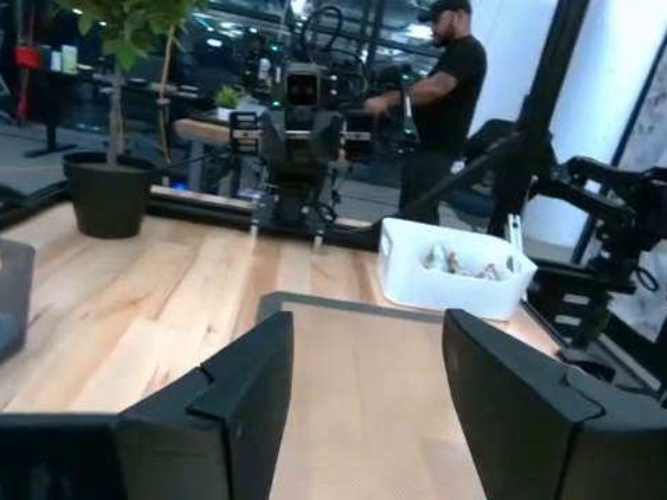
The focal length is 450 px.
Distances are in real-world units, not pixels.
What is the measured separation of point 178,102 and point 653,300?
3.540 m

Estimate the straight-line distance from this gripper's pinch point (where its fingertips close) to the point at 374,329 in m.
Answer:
0.414

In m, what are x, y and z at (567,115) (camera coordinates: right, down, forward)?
(1.697, -0.972, 3.262)

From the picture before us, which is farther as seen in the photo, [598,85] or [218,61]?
[218,61]

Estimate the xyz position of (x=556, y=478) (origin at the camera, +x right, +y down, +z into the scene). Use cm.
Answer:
(3.1, 3.2, 6.3)

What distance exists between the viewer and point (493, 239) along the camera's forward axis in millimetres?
699

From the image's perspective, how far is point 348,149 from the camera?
23.08 inches

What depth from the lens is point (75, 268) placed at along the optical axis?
518mm

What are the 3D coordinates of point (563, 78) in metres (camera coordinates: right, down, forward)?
(0.355, -0.265, 0.695)

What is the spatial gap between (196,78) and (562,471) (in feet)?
13.438

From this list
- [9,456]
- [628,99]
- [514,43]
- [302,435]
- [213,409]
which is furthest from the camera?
[514,43]

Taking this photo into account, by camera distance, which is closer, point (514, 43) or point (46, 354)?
point (46, 354)

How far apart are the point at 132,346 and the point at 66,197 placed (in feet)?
1.465

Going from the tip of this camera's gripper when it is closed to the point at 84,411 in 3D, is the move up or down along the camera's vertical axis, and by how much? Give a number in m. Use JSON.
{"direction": "down", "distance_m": 0.096}

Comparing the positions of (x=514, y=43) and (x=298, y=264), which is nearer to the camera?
(x=298, y=264)

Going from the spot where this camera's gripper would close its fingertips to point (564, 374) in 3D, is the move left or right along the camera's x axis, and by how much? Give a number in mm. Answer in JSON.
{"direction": "right", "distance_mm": 28}

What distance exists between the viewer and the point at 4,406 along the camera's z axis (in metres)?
0.308

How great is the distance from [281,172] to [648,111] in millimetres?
2908

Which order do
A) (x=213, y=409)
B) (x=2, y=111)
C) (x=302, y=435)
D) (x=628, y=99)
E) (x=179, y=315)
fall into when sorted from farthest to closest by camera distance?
(x=2, y=111) → (x=628, y=99) → (x=179, y=315) → (x=302, y=435) → (x=213, y=409)

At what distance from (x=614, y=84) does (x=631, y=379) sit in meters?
3.147

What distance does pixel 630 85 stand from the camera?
290.3 centimetres

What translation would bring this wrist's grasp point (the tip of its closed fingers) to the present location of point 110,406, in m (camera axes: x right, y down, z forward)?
(-0.174, 0.095, 0.218)

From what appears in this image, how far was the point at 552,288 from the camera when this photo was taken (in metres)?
0.821

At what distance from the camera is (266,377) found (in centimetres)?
7.7

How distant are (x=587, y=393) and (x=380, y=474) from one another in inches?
11.37

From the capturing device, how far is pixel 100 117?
14.103ft

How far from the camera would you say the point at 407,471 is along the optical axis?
32.6 centimetres
